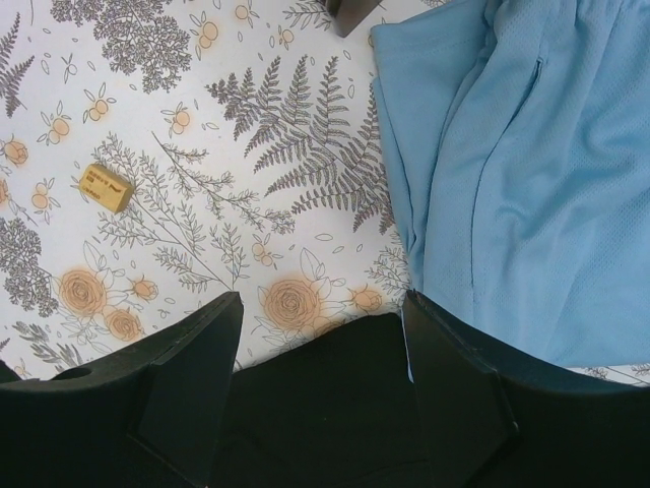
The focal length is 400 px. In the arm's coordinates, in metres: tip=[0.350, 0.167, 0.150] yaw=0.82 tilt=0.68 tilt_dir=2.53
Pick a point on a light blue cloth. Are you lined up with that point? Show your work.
Light blue cloth: pixel (513, 102)
Spot straight below the gripper: (346, 237)
Gap right in the picture: about 0.091 m
Gap up in the picture: about 0.084 m
Picture right, in the arm's axes = (cos(yaw), sin(yaw)) = (cos(0.82), sin(0.82)) = (0.682, 0.731)
Picture up, in the arm's axes = (-sin(yaw), cos(yaw)) = (-0.731, 0.682)
Move = gap right * picture right + gap up * picture up = 0.091 * (0.682, 0.731) + 0.084 * (-0.731, 0.682) = (0.001, 0.124) m
New position = tip + move = (0.350, 0.167) + (0.001, 0.124) = (0.351, 0.291) m
Distance to move = sqrt(0.001^2 + 0.124^2) = 0.124 m
Lined up (within 0.02 m)? 0.124 >= 0.02, so no
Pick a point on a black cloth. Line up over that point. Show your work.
Black cloth: pixel (323, 416)
Spot straight below the gripper: (346, 237)
Gap right in the picture: about -0.015 m
Gap up in the picture: about -0.133 m
Picture right, in the arm's axes = (cos(yaw), sin(yaw)) = (cos(0.82), sin(0.82)) = (0.682, 0.731)
Picture up, in the arm's axes = (-sin(yaw), cos(yaw)) = (-0.731, 0.682)
Move = gap right * picture right + gap up * picture up = -0.015 * (0.682, 0.731) + (-0.133) * (-0.731, 0.682) = (0.087, -0.102) m
New position = tip + move = (0.350, 0.167) + (0.087, -0.102) = (0.437, 0.065) m
Distance to move = sqrt(0.087^2 + (-0.102)^2) = 0.134 m
Lined up before the move (within 0.02 m)? 0.134 >= 0.02, so no
